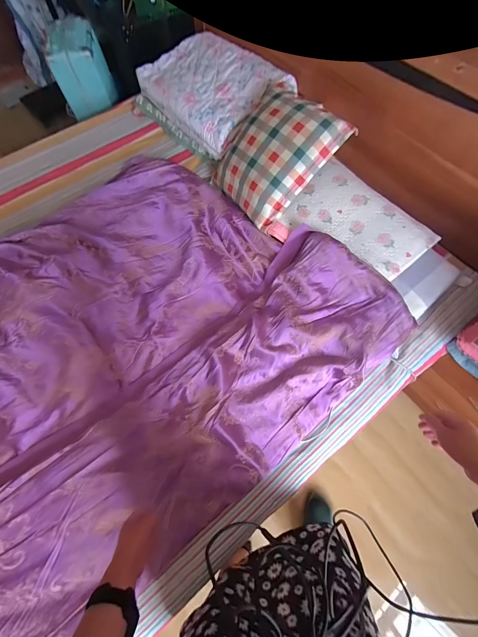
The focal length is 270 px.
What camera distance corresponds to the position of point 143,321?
0.90m

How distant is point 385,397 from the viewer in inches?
33.33

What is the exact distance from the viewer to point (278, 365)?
2.696 feet

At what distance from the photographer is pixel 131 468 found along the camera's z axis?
2.408ft

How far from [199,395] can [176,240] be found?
1.883 feet

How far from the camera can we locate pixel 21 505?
685 millimetres

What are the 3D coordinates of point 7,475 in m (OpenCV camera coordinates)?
(-0.639, 0.434, 0.741)

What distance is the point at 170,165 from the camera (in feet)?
3.67

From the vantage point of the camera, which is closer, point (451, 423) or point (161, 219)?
point (451, 423)

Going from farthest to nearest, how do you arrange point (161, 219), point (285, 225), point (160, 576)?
1. point (161, 219)
2. point (285, 225)
3. point (160, 576)

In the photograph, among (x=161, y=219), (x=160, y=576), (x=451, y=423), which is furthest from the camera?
(x=161, y=219)

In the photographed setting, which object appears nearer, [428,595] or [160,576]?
[160,576]

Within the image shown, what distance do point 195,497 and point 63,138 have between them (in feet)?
5.64

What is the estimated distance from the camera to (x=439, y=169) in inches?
37.34

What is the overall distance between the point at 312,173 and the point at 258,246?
0.29 m

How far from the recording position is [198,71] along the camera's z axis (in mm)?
1172

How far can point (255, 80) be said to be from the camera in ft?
3.61

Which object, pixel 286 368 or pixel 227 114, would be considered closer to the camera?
pixel 286 368

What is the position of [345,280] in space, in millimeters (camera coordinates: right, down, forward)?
(337, -120, 845)

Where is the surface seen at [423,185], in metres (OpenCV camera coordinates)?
(0.706, -0.509, 1.025)

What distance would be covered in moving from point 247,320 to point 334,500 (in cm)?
109.3

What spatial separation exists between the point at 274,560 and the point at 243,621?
0.536 feet

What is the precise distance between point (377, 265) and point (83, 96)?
1881mm
